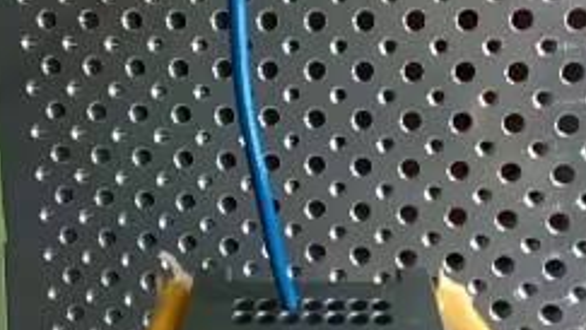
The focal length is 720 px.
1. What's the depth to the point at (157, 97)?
32.1 cm
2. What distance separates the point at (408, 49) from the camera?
29.2 cm
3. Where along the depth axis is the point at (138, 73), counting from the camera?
32.4 cm
